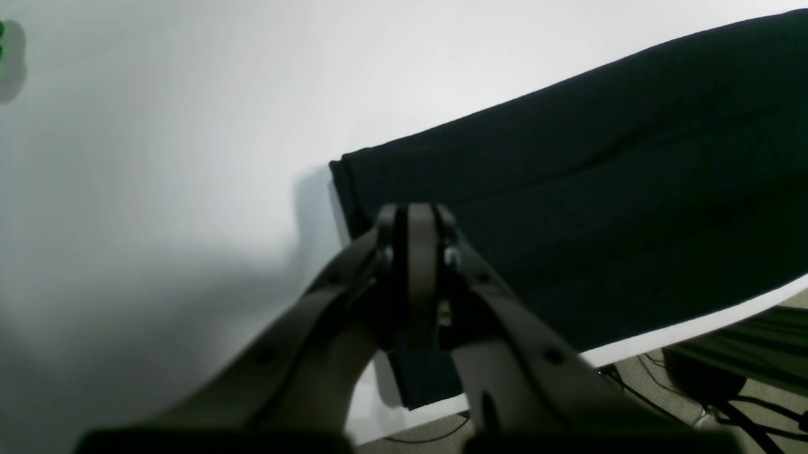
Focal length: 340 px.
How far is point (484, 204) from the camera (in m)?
0.22
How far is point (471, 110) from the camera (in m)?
0.22
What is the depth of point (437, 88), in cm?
22.3
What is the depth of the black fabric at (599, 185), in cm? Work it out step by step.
Real size ≈ 16.7 cm
Edge pixels: (565, 80), (646, 331)
Apparent size = sqrt((646 - 565)^2 + (331 - 80)^2) = 264 px
Depth = focal length * real size / apparent size = 340 * 16.7 / 264 = 21.5 cm
